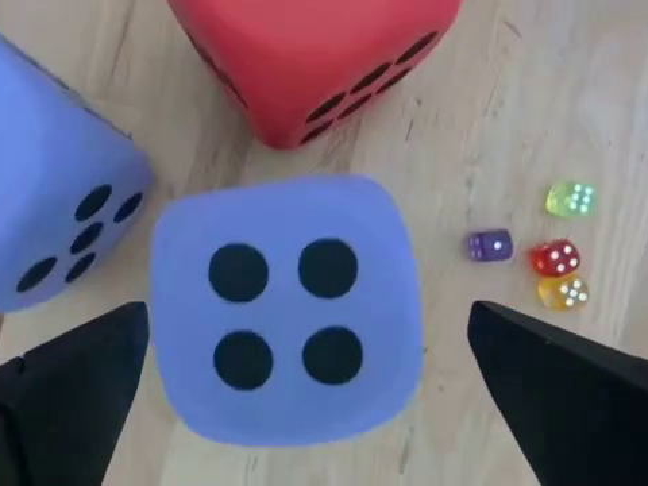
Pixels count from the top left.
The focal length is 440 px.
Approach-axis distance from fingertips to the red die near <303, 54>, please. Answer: 42mm
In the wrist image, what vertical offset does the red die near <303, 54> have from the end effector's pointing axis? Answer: Up: 63mm
